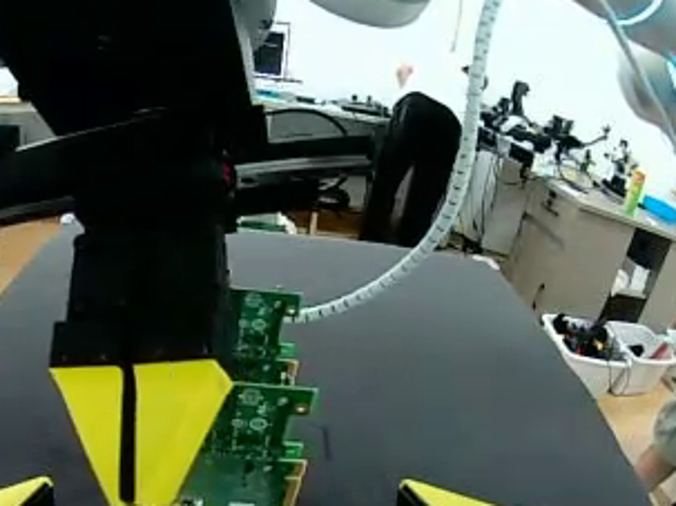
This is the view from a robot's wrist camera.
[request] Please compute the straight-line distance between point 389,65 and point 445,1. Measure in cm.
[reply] About 59.7 centimeters
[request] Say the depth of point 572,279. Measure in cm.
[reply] About 189.6 centimeters
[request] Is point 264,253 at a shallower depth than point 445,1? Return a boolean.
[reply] True
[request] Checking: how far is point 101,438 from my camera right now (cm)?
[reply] About 9.7 centimeters
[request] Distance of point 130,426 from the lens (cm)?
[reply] About 10.1 centimeters
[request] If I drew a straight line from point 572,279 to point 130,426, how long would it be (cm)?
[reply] About 210.4 centimeters
